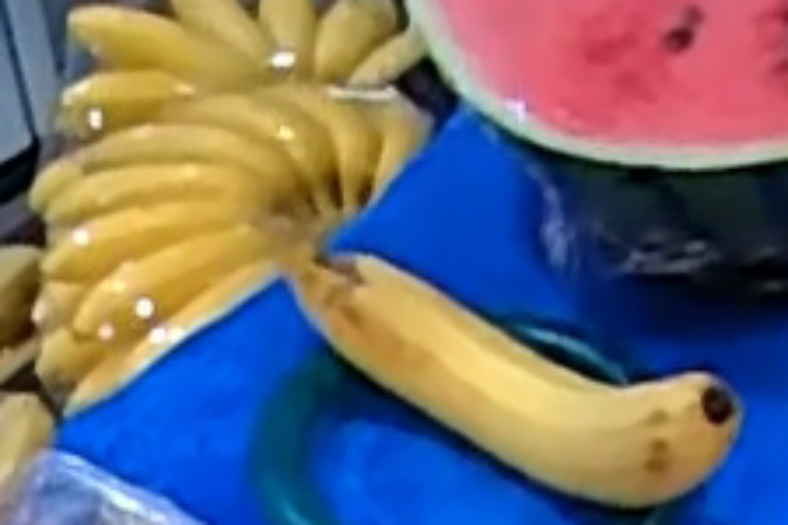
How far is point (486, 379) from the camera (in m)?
0.650
